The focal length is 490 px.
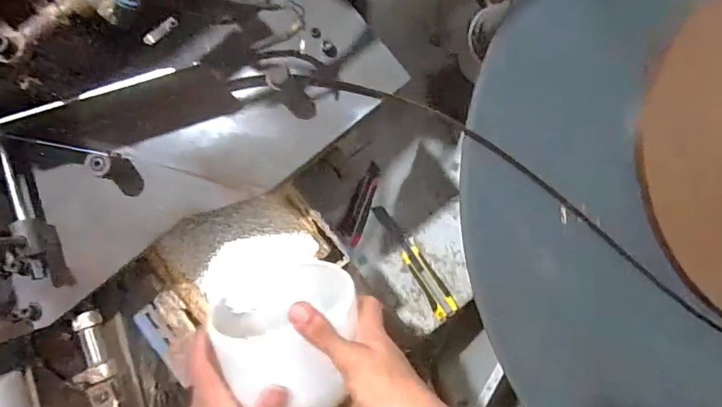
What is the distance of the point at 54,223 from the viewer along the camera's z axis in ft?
1.64

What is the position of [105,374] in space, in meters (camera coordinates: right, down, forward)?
(-0.273, 0.183, 0.524)

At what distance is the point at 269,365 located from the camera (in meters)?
0.43

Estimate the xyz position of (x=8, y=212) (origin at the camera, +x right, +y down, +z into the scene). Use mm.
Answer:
(-346, 9, 482)

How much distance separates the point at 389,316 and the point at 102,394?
44.3 centimetres

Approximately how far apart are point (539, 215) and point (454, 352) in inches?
15.20

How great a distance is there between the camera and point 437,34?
82.2cm

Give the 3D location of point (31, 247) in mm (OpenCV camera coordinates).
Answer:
(-321, 43, 478)

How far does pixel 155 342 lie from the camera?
58.0cm

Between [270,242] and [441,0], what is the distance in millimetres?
494

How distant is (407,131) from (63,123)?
0.51m

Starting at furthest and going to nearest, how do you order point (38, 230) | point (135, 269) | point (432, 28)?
point (432, 28) → point (135, 269) → point (38, 230)

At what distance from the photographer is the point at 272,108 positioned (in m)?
0.51

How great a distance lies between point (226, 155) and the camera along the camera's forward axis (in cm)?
51.4

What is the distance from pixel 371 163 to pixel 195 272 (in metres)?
0.35

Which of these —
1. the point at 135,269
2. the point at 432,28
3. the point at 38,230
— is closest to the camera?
the point at 38,230

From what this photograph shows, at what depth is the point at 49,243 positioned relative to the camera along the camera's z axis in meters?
0.49

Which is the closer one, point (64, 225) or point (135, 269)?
point (64, 225)

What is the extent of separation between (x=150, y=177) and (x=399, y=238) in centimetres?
43.9

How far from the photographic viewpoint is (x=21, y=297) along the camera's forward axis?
1.649 feet

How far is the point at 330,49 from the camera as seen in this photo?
50.8 centimetres

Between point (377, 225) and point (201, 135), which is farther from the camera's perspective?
point (377, 225)

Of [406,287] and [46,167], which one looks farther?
[406,287]
